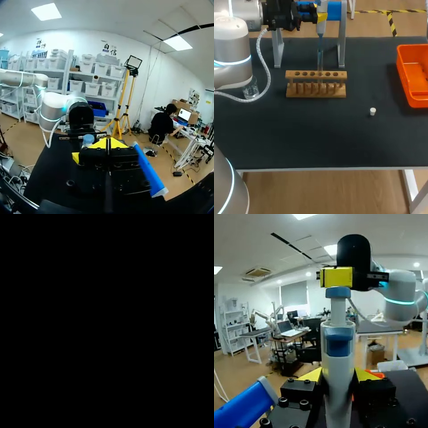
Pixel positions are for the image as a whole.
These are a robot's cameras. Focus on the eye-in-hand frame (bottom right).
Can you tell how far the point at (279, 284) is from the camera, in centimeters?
553.7 cm
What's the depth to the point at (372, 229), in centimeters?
176.9 cm
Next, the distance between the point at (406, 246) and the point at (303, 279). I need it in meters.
4.321 m
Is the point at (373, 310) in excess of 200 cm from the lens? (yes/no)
Yes
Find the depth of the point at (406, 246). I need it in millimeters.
2241 mm
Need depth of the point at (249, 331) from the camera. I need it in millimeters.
4397 mm
